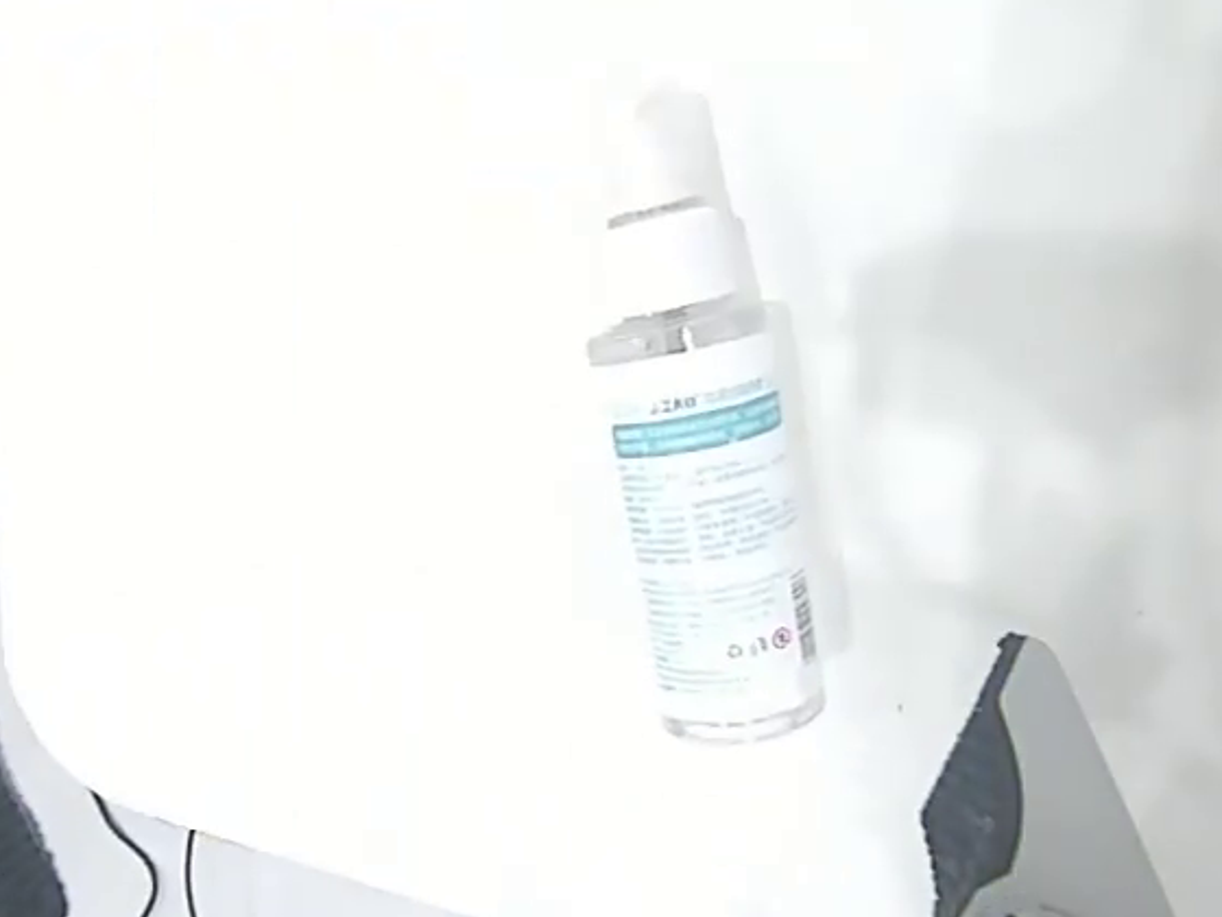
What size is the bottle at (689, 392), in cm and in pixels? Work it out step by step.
True size ≈ 13.5 cm
Opposite edges: (633, 112), (759, 739)
Size in pixels = √((759 - 633)² + (739 - 112)²) = 640 px
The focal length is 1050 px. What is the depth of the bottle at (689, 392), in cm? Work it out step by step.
Depth = focal length · true size / size in pixels = 1050 · 13.5 / 640 = 22.1 cm
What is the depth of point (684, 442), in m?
0.22
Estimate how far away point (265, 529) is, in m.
0.30
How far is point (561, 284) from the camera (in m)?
0.25
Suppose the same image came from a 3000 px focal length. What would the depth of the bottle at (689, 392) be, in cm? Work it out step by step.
Depth = focal length · true size / size in pixels = 3000 · 13.5 / 640 = 63.3 cm
